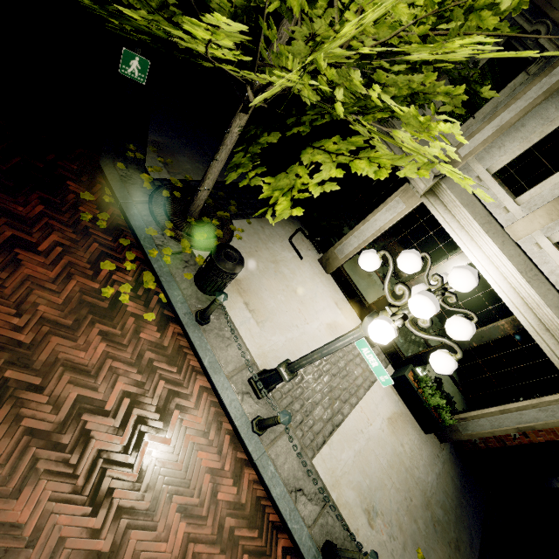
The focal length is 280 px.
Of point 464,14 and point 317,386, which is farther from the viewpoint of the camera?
point 317,386

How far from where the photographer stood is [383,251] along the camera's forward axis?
294cm

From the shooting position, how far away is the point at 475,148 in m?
5.16

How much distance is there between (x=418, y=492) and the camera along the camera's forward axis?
222 inches

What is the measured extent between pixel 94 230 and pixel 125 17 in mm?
3866

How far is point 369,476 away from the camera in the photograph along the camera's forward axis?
518 centimetres

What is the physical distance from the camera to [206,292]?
509 cm

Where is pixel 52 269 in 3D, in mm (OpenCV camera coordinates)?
(-3323, -147, 4098)

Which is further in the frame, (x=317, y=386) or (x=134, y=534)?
(x=317, y=386)

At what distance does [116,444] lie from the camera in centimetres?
348

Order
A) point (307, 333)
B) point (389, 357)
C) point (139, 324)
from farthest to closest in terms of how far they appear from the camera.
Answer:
point (389, 357)
point (307, 333)
point (139, 324)

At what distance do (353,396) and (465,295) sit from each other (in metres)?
3.22

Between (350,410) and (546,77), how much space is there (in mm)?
6645

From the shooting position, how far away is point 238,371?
4773 mm

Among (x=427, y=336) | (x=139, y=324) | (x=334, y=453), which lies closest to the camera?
(x=427, y=336)

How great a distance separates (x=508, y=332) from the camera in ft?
18.2

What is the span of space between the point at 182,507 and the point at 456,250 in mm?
6487

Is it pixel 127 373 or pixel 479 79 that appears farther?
pixel 479 79

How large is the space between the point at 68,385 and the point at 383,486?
18.1 ft

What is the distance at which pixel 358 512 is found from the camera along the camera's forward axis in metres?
4.68

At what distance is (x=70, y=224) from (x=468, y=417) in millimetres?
8834

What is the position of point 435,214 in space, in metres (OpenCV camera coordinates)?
(3.23, -1.35, 5.79)

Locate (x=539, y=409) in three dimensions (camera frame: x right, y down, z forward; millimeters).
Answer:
(5084, 2538, 5469)
